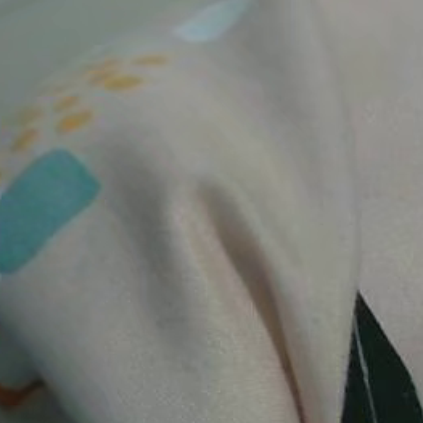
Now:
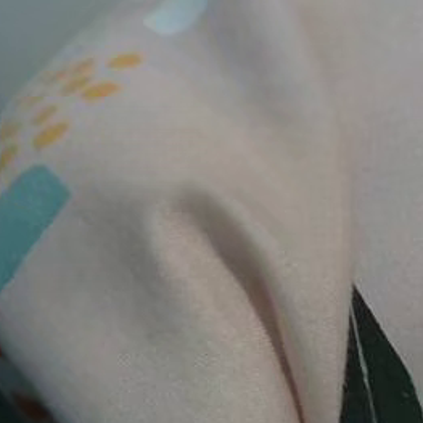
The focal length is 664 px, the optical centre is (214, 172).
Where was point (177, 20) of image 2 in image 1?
moved
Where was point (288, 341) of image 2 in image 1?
moved
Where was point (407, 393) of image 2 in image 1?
on the gripper
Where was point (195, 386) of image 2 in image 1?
moved
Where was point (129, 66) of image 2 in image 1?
moved
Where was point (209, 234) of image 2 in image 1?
moved
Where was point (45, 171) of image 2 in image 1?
moved
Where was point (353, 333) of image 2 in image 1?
on the gripper
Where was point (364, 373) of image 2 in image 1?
on the gripper
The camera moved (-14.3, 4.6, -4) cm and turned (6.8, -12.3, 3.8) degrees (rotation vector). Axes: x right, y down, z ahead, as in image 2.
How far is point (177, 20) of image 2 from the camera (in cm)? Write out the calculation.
In image 1: it moved, so can't triangulate
Depth ≈ 13.2 cm
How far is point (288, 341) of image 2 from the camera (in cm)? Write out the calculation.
In image 1: it moved, so can't triangulate
Depth ≈ 7.4 cm
